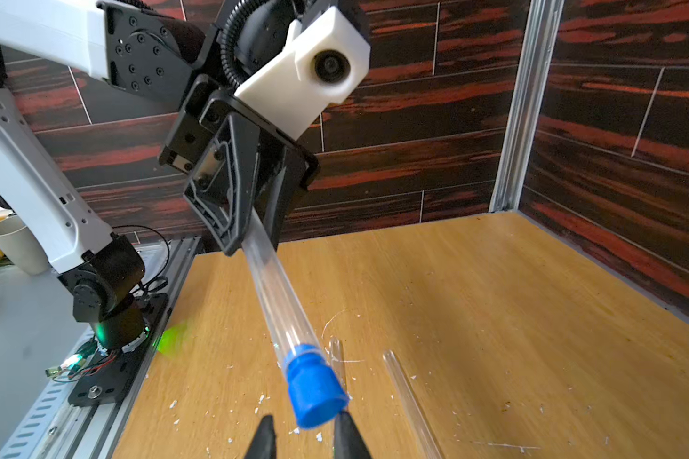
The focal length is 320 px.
Relative to the camera, the stubby blue stopper at 315,378 sits at a depth of 10 cm.
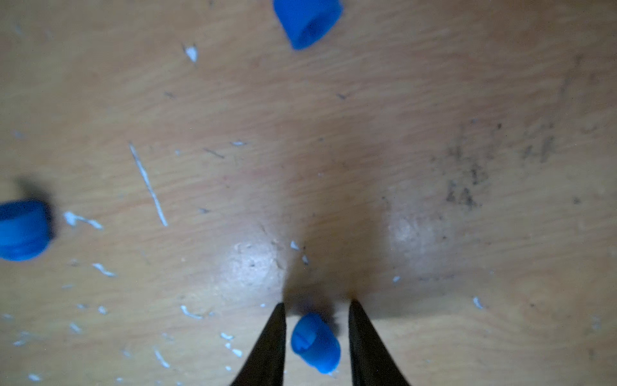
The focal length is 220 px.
Relative to the camera, the blue stopper at 316,344 sits at a depth of 8 cm.
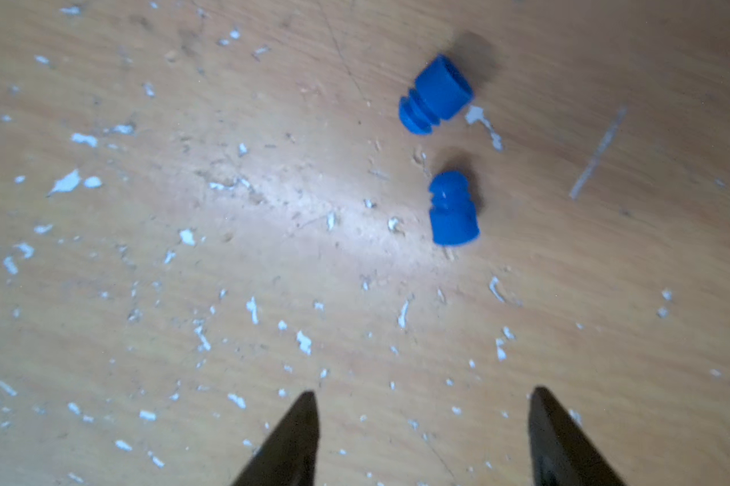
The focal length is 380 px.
Relative to the camera, the small blue stopper at 456,230 sits at a depth of 12 cm.
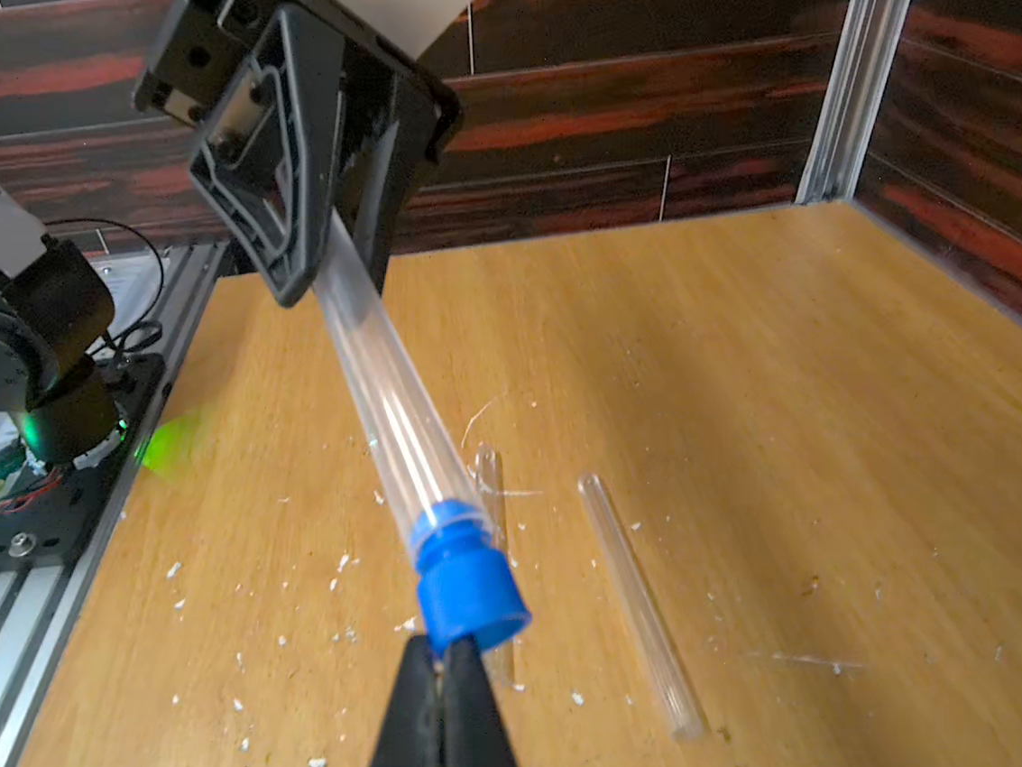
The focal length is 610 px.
Relative to the camera, the stubby blue stopper at 472,601 sits at a depth of 9 cm.
